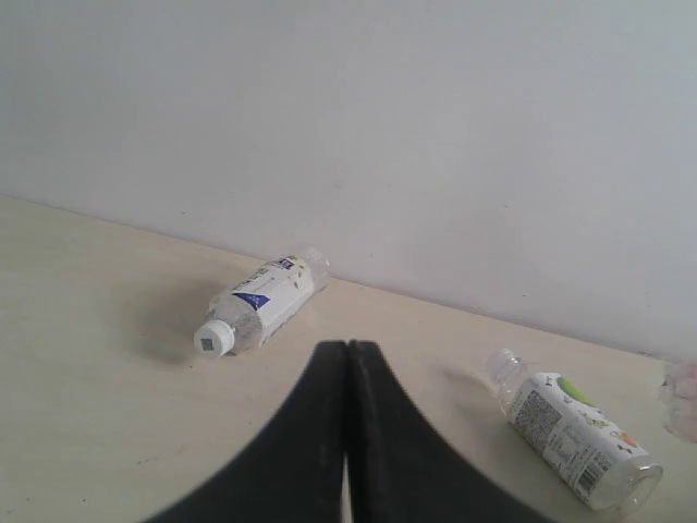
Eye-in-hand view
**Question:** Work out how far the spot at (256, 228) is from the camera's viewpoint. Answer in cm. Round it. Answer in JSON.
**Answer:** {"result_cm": 68}

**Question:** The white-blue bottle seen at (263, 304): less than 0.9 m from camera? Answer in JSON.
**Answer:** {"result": true}

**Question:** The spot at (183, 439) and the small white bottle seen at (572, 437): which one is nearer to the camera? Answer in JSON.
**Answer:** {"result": "spot at (183, 439)"}

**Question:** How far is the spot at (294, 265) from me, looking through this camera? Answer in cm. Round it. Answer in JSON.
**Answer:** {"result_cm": 56}

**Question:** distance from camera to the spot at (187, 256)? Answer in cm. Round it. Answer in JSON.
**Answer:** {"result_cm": 64}

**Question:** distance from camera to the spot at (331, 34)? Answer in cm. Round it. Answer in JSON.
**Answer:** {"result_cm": 58}

